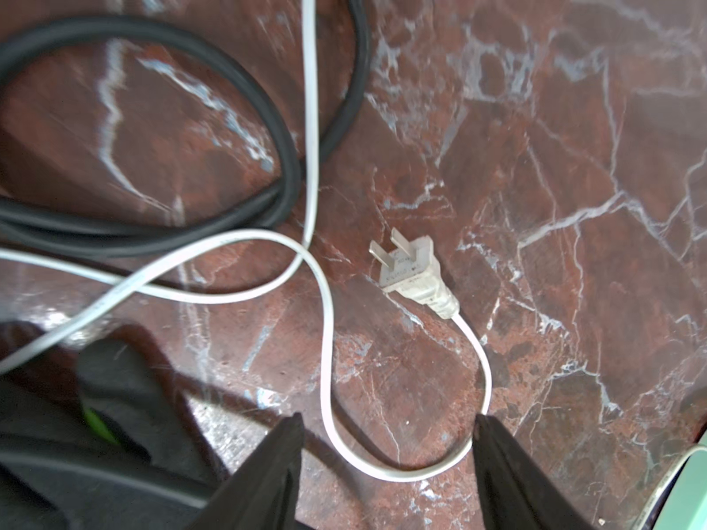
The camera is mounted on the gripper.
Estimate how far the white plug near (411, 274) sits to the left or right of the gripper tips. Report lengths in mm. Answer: right: 11 mm
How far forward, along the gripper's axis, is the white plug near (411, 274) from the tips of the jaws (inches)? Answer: approx. 2.2 in
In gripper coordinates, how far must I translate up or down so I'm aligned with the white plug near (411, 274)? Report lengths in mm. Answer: up: 23 mm
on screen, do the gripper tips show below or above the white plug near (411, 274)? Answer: below
